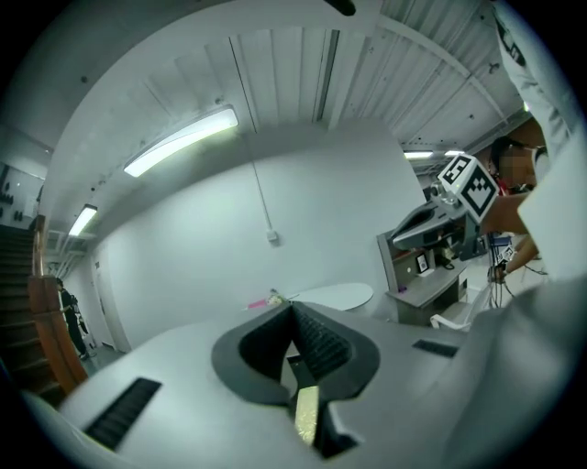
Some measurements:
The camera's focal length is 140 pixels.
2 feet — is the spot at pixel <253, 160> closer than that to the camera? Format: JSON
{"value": false}
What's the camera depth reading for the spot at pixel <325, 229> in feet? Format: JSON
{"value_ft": 4.2}
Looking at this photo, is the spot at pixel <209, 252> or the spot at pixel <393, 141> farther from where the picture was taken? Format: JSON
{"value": "spot at pixel <393, 141>"}
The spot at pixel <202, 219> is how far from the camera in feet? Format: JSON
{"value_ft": 4.2}
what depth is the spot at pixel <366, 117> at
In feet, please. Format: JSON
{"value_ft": 5.0}
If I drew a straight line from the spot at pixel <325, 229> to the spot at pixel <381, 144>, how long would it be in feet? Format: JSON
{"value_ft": 4.7}
